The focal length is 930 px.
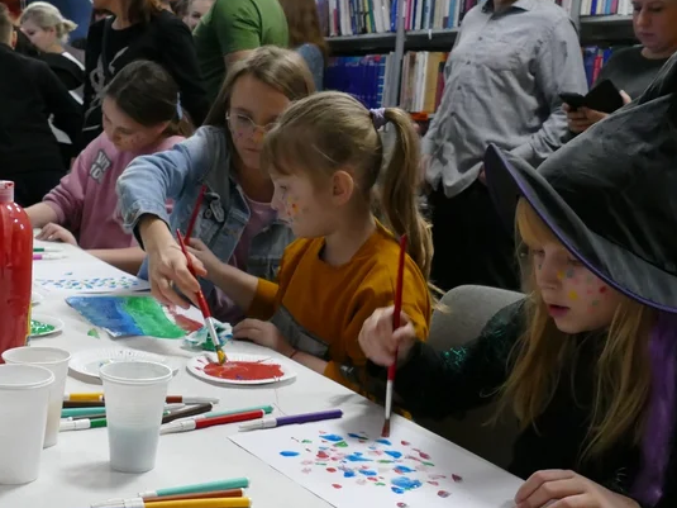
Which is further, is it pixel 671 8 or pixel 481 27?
pixel 481 27

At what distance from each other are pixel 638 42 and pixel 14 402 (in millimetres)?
2925

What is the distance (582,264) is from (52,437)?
0.60m

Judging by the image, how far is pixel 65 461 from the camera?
0.92 meters

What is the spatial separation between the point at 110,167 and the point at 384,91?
185 centimetres

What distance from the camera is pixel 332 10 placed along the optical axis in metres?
4.42

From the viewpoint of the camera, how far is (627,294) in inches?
38.1

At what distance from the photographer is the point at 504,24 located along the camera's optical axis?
3.06 metres

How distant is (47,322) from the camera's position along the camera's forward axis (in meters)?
1.44

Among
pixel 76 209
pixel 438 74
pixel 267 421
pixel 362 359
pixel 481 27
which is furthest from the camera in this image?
pixel 438 74

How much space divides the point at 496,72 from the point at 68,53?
9.79 ft

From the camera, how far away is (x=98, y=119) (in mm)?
2941

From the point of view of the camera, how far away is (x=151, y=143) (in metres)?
2.36

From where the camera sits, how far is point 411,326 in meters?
1.25

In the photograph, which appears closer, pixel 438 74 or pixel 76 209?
pixel 76 209

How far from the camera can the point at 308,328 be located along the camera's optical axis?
1.66 metres

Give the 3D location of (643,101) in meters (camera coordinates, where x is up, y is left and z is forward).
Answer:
(0.17, -0.34, 1.08)

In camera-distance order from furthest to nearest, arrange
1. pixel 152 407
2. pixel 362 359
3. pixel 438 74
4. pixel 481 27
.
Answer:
pixel 438 74 > pixel 481 27 > pixel 362 359 > pixel 152 407

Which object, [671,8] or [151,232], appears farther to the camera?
[671,8]

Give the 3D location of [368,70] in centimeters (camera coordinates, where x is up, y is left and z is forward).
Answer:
(80, -13, 415)

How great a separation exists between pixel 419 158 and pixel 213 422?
2.54 ft

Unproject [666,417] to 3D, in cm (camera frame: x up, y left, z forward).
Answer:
(-18, -36, 105)

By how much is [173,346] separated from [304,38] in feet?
8.92
